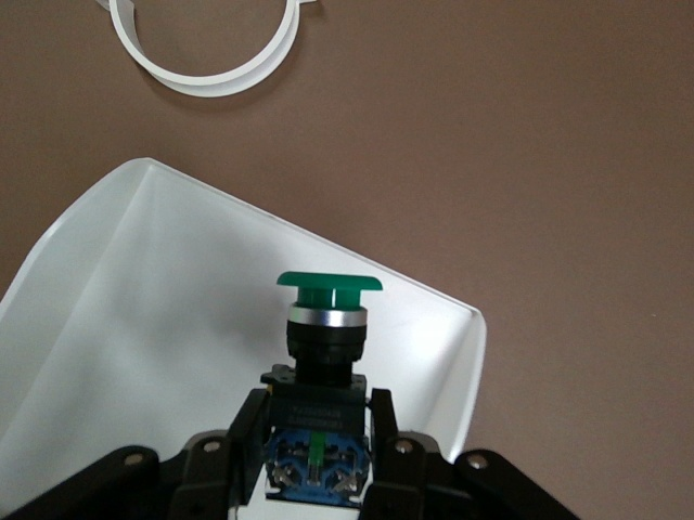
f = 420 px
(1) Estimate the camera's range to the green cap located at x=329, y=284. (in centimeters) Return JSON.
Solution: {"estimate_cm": 14.8}
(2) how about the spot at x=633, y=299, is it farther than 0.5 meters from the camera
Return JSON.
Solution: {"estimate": false}
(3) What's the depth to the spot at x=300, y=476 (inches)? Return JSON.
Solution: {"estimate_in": 5.6}
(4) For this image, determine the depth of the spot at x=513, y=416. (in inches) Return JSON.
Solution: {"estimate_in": 13.9}
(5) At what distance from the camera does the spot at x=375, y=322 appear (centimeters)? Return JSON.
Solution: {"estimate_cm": 29.1}
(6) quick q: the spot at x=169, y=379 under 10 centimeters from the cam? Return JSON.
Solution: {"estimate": false}
